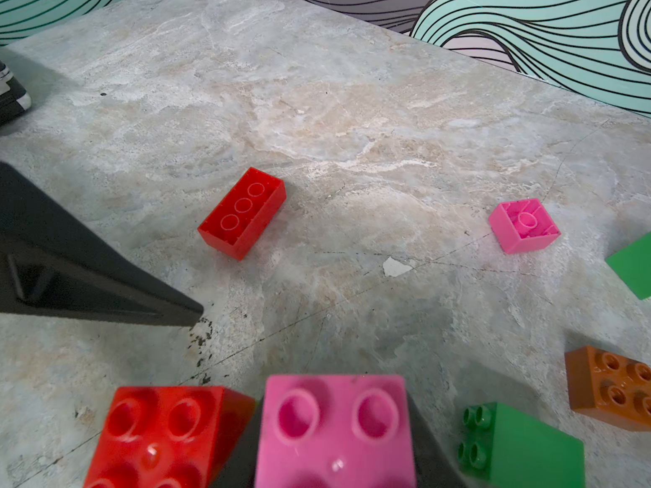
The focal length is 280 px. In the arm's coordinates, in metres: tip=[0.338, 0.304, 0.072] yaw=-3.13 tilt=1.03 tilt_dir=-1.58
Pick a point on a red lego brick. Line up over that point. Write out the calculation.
Red lego brick: at (231, 230)
Spot straight below the gripper: (326, 407)
Gap right in the image ≈ -0.067 m
Gap up in the image ≈ 0.098 m
Image right, in the arm's axes = (cos(yaw), sin(yaw)) = (cos(-3.13), sin(-3.13)) = (-1.000, -0.012)
Image up, in the arm's axes = (-sin(yaw), cos(yaw)) = (0.012, -1.000)
Move = gap right · image right + gap up · image up = -0.067 · (-1.000, -0.012) + 0.098 · (0.012, -1.000) = (0.068, -0.097) m
New position = tip + move = (0.338, 0.304) + (0.068, -0.097) = (0.406, 0.207) m
Distance to move = √(0.068² + (-0.097)²) = 0.118 m
Already lined up (within 0.02 m)? 0.118 ≥ 0.02, so no
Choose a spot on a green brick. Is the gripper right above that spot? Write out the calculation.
Green brick: at (515, 452)
Spot straight below the gripper: (326, 407)
Gap right in the image ≈ 0.084 m
Gap up in the image ≈ -0.017 m
Image right, in the arm's axes = (cos(yaw), sin(yaw)) = (cos(-3.13), sin(-3.13)) = (-1.000, -0.012)
Image up, in the arm's axes = (-sin(yaw), cos(yaw)) = (0.012, -1.000)
Move = gap right · image right + gap up · image up = 0.084 · (-1.000, -0.012) + (-0.017) · (0.012, -1.000) = (-0.084, 0.016) m
New position = tip + move = (0.338, 0.304) + (-0.084, 0.016) = (0.254, 0.320) m
Distance to move = √((-0.084)² + 0.016²) = 0.086 m
Lined up (within 0.02 m)? 0.086 ≥ 0.02, so no
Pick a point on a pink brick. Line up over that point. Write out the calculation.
Pink brick: at (521, 222)
Spot straight below the gripper: (326, 407)
Gap right in the image ≈ 0.140 m
Gap up in the image ≈ 0.109 m
Image right, in the arm's axes = (cos(yaw), sin(yaw)) = (cos(-3.13), sin(-3.13)) = (-1.000, -0.012)
Image up, in the arm's axes = (-sin(yaw), cos(yaw)) = (0.012, -1.000)
Move = gap right · image right + gap up · image up = 0.140 · (-1.000, -0.012) + 0.109 · (0.012, -1.000) = (-0.139, -0.111) m
New position = tip + move = (0.338, 0.304) + (-0.139, -0.111) = (0.199, 0.193) m
Distance to move = √((-0.139)² + (-0.111)²) = 0.178 m
Already lined up (within 0.02 m)? 0.178 ≥ 0.02, so no
